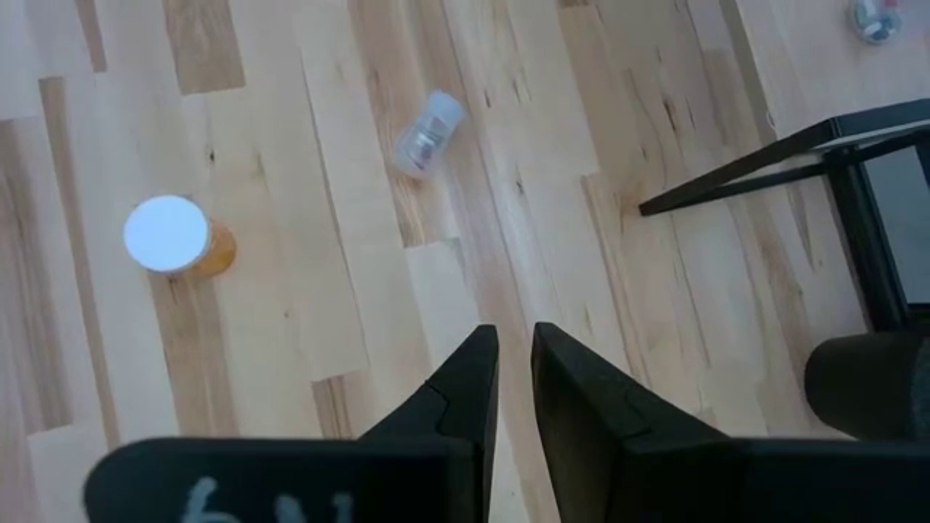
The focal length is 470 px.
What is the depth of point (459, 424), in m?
0.06
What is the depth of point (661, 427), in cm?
6.0
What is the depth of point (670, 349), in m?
0.39
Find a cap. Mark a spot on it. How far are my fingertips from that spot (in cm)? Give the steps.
Where the fingertips would meet: pixel (516, 346), depth ≈ 10.9 cm
Cap: pixel (166, 230), depth ≈ 27.0 cm
Forward = object depth - fingertip depth = 27.0 - 10.9 = 16.1 cm
Right of the fingertips ≈ -18.7 cm
Down from the fingertips ≈ -3.9 cm
Distance = √(forward² + right² + down²) = √(16.1² + (-18.7)² + (-3.9)²) = 25.0 cm
